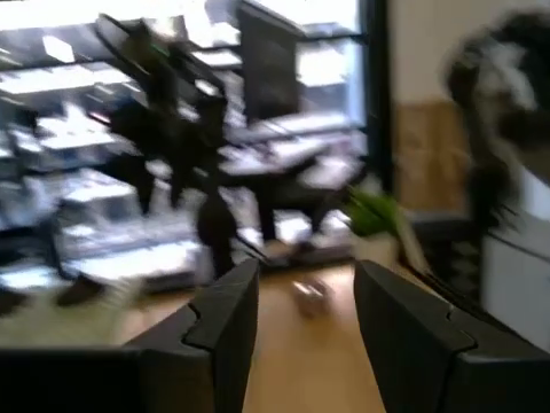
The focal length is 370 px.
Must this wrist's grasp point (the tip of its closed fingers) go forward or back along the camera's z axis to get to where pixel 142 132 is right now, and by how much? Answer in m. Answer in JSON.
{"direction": "forward", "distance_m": 0.372}

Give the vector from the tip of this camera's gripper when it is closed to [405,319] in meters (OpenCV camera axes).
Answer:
(0.017, 0.002, -0.036)

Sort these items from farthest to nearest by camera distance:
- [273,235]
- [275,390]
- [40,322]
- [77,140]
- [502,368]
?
[77,140]
[273,235]
[275,390]
[40,322]
[502,368]

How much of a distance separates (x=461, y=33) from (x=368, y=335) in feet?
12.26

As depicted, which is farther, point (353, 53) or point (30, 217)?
point (353, 53)

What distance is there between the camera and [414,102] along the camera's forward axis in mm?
3258

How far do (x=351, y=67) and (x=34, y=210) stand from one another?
2.84 meters

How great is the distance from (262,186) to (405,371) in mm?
1081

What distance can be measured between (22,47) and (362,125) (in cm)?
293.9

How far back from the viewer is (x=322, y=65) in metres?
3.43

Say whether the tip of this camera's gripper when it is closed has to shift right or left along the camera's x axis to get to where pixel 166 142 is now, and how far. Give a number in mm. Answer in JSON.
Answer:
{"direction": "left", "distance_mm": 152}

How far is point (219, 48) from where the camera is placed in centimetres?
315.6

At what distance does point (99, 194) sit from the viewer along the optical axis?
3.16m

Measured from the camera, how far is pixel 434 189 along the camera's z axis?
346.9cm

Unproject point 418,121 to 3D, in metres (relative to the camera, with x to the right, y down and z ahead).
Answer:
(1.277, -0.758, 3.306)

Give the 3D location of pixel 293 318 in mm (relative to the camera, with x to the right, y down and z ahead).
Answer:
(31, 183, 606)

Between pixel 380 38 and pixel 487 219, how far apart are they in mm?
466

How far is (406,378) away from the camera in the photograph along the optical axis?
0.07 meters

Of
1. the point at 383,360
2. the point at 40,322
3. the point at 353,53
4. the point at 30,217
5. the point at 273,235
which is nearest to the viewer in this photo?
the point at 383,360

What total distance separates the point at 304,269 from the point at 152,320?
12.32 inches

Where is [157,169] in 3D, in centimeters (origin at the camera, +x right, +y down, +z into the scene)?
(-16.1, -5.1, 50.6)

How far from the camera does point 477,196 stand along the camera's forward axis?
2.695 ft

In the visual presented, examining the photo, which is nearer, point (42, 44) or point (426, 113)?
point (42, 44)

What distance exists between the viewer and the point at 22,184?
299.0 centimetres

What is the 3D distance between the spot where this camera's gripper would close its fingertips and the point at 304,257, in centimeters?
68.5

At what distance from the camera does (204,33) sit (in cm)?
310.3
